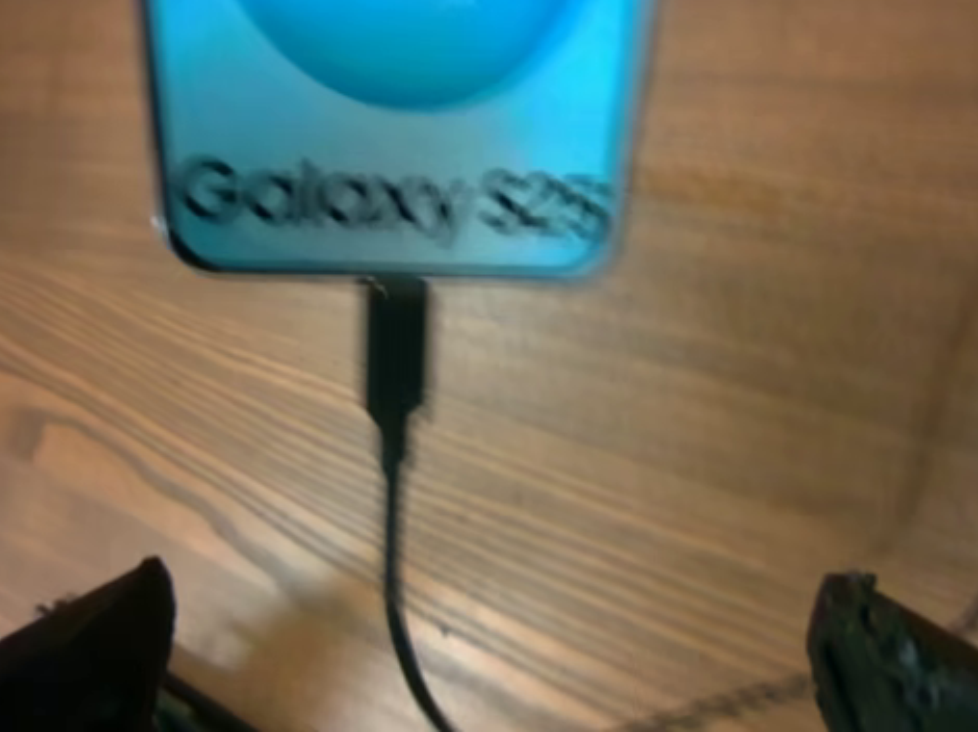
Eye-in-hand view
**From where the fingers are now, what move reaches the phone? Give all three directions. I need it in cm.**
left by 1.4 cm, up by 6.2 cm, forward by 2.9 cm

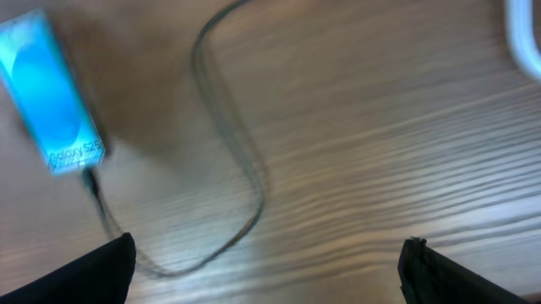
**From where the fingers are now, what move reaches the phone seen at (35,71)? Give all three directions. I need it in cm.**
left by 22.7 cm, up by 3.2 cm, forward by 19.9 cm

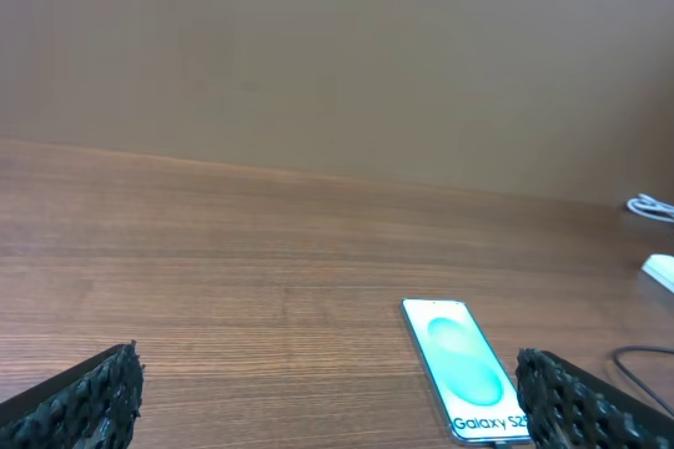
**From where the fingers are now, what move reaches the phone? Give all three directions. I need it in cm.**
right by 11.0 cm, down by 18.7 cm, forward by 16.1 cm

